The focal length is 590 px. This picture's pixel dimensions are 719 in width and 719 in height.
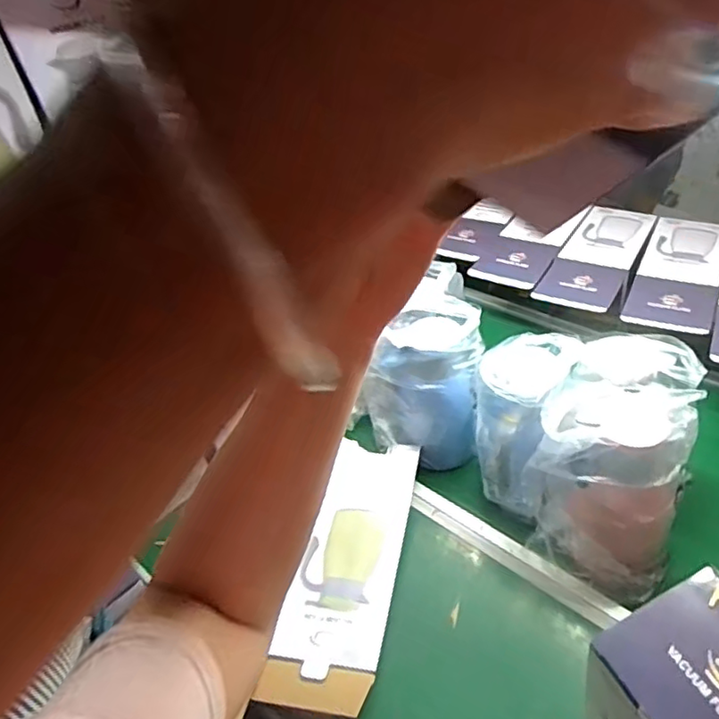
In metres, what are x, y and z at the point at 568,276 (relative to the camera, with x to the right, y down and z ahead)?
(0.449, -0.178, 1.224)

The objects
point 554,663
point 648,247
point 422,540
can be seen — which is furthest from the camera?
point 648,247

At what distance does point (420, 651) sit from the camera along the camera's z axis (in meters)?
0.81

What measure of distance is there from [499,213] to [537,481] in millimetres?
791

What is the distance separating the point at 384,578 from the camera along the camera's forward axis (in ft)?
2.89

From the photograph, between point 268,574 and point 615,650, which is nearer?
point 268,574

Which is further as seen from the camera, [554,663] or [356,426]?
[356,426]

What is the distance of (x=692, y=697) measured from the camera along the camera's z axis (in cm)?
47.9

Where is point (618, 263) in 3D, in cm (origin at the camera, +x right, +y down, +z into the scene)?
(56.1, -20.6, 122.1)

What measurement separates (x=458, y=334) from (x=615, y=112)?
0.80 metres

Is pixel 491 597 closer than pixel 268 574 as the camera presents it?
No

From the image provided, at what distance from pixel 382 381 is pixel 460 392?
134mm

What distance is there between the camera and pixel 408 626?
830mm

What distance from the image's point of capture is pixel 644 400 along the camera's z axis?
2.452 ft

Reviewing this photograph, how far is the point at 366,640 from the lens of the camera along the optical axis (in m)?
0.82

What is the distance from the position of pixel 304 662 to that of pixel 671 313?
2.764 ft

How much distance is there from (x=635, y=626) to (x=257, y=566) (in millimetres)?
351

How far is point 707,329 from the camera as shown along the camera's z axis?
1.00 metres

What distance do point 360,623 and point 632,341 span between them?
0.55 metres

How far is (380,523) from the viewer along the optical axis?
37.10 inches

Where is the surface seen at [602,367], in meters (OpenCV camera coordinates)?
(0.348, 0.011, 0.824)

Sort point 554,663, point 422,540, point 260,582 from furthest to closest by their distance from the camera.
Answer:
1. point 422,540
2. point 554,663
3. point 260,582

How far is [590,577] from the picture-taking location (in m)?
0.81
